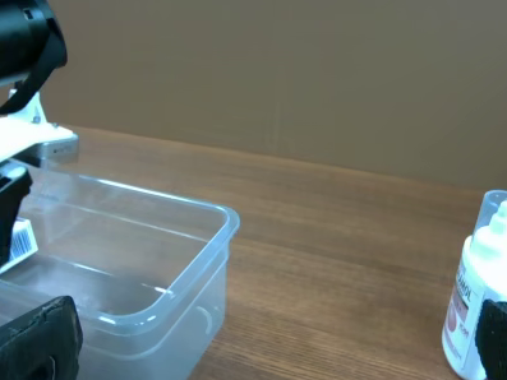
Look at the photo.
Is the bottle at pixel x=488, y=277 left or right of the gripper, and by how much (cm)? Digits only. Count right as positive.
12.7
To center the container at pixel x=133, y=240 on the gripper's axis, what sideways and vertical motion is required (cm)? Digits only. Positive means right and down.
-13.8, 13.6
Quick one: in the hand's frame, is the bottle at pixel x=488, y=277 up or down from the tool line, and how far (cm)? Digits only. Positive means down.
10.4
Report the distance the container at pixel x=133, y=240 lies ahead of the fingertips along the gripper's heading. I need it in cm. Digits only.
22.8
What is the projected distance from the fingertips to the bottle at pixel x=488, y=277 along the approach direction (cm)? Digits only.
14.2
